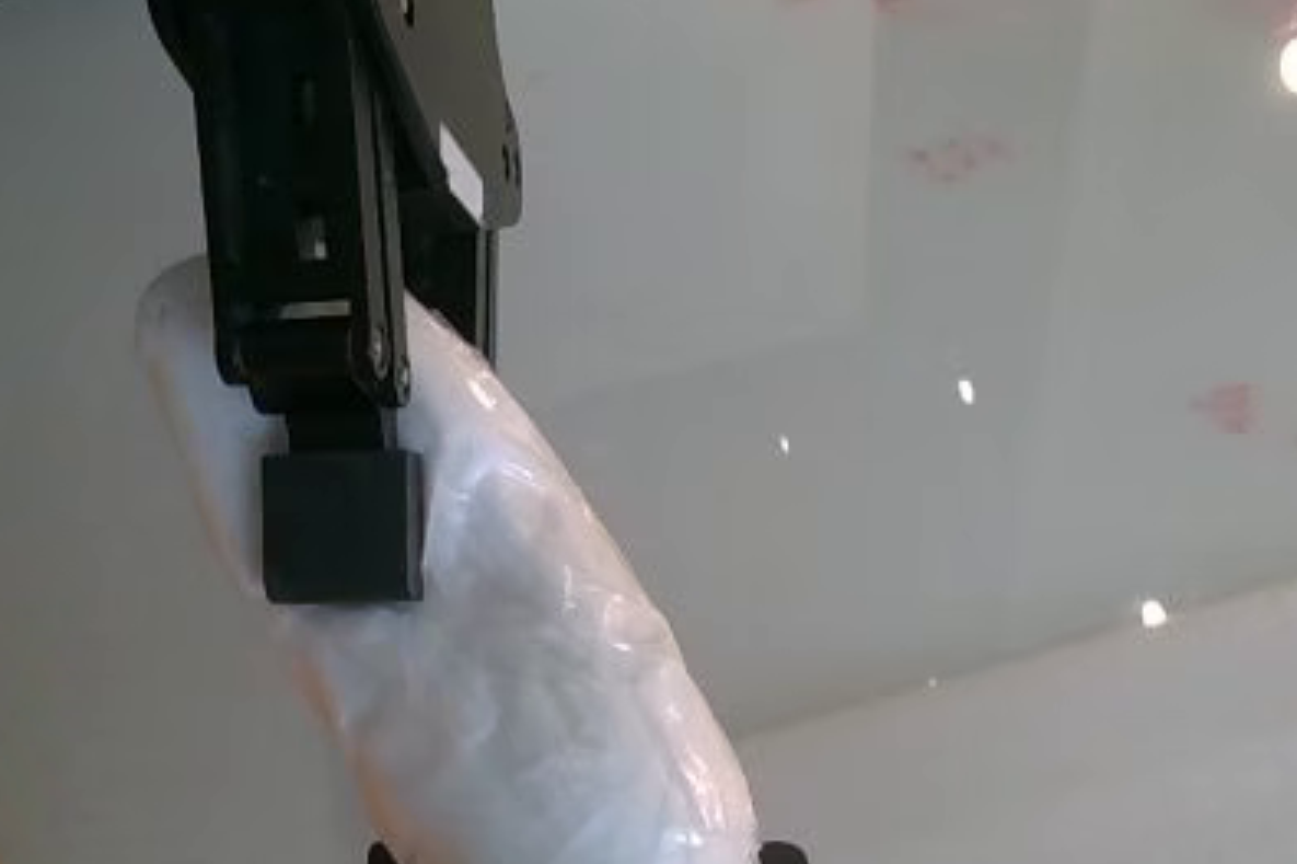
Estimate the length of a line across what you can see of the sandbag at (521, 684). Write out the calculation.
Actual span: about 4.3 cm
Opposite edges: (350, 770), (661, 615)
Span in the image = sqrt((661 - 350)^2 + (770 - 615)^2) = 347 px
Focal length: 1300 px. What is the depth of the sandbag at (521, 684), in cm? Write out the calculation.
Depth = focal length * actual span / span in the image = 1300 * 4.3 / 347 = 16.1 cm
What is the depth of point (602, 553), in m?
0.161
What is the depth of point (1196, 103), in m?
1.237
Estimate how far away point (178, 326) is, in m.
0.157
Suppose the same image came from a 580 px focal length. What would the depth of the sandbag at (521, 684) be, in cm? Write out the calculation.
Depth = focal length * actual span / span in the image = 580 * 4.3 / 347 = 7.2 cm
